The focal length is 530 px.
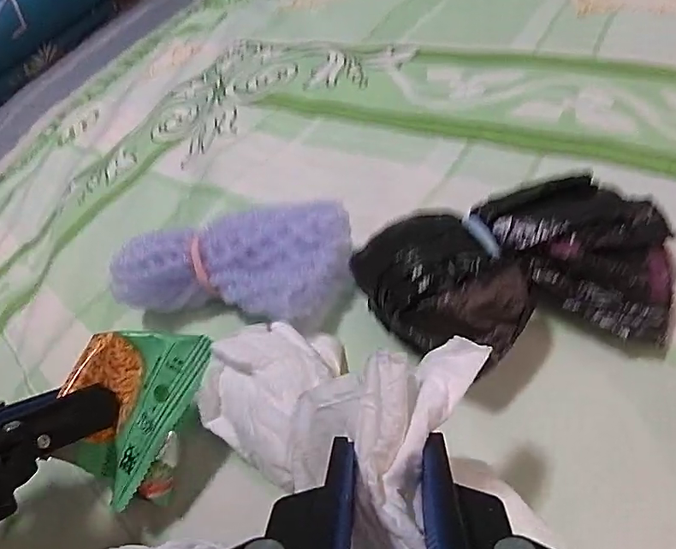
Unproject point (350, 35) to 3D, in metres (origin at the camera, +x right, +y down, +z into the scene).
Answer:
(0.008, -0.220, 0.449)

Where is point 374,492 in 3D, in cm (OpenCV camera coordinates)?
(0.8, 4.8, 11.0)

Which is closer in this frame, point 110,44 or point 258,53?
point 258,53

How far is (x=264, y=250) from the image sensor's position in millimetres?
236

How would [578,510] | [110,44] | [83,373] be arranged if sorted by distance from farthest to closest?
[110,44] > [83,373] > [578,510]

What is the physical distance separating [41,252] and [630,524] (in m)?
0.44

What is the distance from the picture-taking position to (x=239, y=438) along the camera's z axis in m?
0.18

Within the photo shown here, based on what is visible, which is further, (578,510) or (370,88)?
(370,88)

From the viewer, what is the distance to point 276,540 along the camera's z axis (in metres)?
0.08

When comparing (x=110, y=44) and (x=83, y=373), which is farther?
(x=110, y=44)

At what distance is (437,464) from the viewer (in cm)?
10.1

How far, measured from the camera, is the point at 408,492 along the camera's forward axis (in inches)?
4.34

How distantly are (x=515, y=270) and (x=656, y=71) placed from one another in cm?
19.8

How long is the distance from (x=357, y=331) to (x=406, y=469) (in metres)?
0.11

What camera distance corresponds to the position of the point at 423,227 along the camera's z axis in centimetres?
19.7

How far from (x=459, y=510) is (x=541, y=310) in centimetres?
12.5

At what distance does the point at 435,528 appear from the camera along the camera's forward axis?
82mm

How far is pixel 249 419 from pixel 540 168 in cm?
18.4

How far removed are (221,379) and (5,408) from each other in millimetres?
96

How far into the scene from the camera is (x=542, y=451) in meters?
0.16

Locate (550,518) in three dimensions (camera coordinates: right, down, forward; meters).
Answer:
(0.065, 0.076, 0.141)

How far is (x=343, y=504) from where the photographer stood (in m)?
0.09

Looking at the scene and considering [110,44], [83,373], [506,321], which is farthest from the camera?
[110,44]
